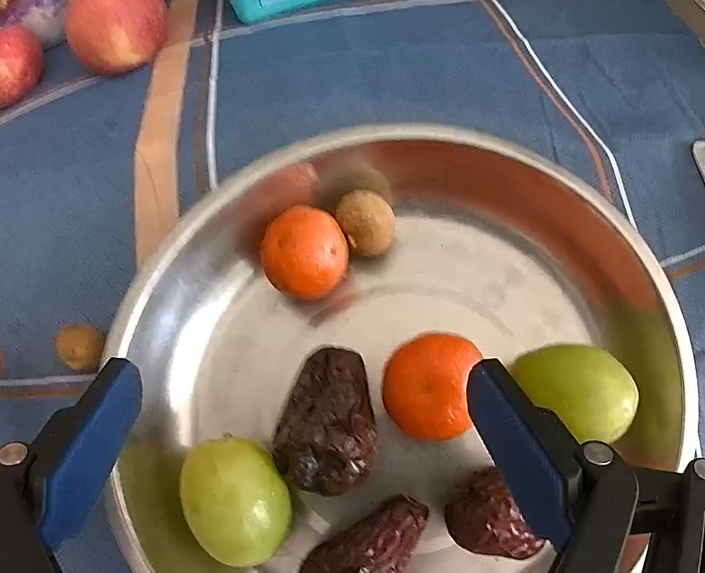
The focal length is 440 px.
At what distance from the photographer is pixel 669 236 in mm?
180

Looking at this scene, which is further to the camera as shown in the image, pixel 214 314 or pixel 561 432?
pixel 214 314

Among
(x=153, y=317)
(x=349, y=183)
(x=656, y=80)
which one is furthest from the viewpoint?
(x=656, y=80)

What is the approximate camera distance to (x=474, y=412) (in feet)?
0.359

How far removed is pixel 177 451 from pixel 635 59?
1.156ft

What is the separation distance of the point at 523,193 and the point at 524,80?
0.094 meters

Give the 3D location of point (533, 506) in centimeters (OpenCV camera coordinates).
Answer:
(3.8, 4.5, 7.6)

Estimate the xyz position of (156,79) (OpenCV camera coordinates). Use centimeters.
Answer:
(-12.7, -13.6, 24.2)

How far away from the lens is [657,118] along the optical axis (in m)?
0.205

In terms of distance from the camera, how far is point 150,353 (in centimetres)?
16.1

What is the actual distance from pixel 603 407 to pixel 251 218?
158mm

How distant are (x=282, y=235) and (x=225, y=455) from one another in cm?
8.6

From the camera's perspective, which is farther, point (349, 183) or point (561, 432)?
point (349, 183)

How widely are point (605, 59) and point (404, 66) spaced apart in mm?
141

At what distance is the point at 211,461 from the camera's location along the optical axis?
0.135 meters

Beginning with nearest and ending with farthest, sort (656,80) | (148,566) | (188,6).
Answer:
1. (148,566)
2. (656,80)
3. (188,6)

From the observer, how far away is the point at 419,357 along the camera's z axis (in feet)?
0.477

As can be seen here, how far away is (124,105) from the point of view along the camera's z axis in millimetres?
235

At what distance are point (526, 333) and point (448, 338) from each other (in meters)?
0.048

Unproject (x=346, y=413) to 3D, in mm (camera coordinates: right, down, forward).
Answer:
(-1, 43, 142)

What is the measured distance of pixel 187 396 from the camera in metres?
0.171

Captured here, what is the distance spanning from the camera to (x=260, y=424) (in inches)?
6.72

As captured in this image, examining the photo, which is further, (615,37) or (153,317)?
(615,37)
